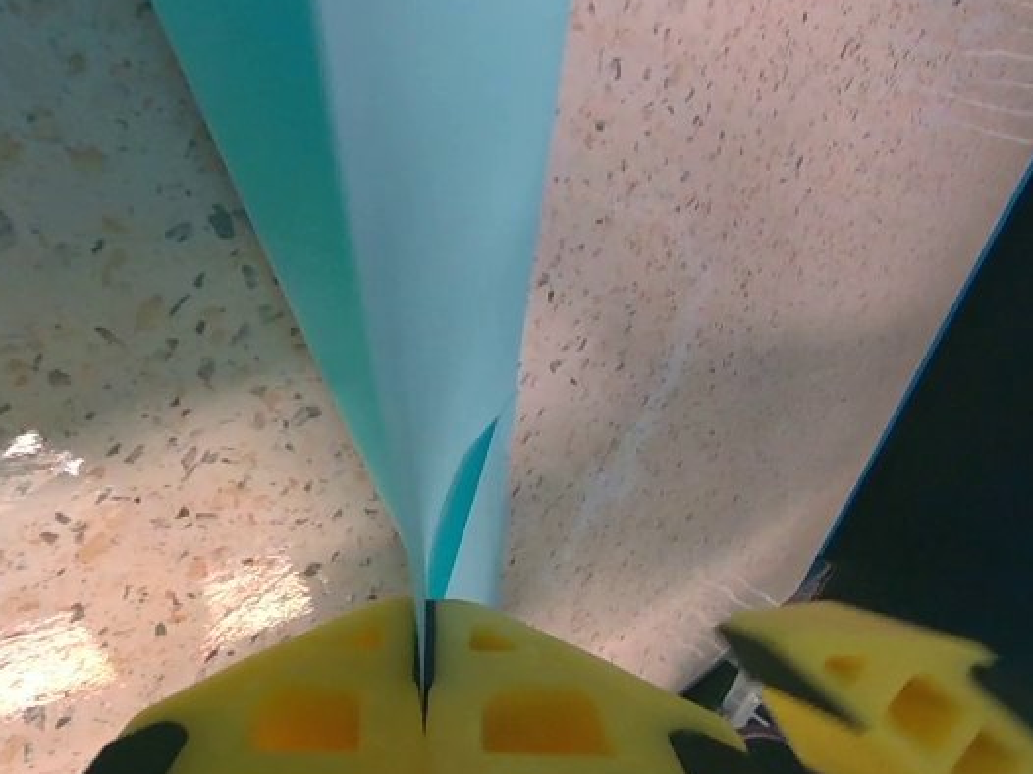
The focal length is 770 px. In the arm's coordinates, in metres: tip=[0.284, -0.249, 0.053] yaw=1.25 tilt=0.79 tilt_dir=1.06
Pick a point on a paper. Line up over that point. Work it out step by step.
Paper: pixel (366, 36)
Spot straight below the gripper: (231, 463)
Error right in the picture ~ 0.028 m
Error up in the picture ~ 0.059 m
Picture right, in the arm's axes = (cos(yaw), sin(yaw)) = (cos(1.25), sin(1.25)) = (0.315, 0.949)
Picture up, in the arm's axes = (-sin(yaw), cos(yaw)) = (-0.949, 0.315)
Move = error right * picture right + error up * picture up = 0.028 * (0.315, 0.949) + 0.059 * (-0.949, 0.315) = (-0.047, 0.045) m
Target = tip + move = (0.284, -0.249) + (-0.047, 0.045) = (0.237, -0.204) m
Length of the move = sqrt((-0.047)**2 + 0.045**2) = 0.065 m
Lined up to begin with (within 0.02 m)? 0.065 >= 0.02, so no
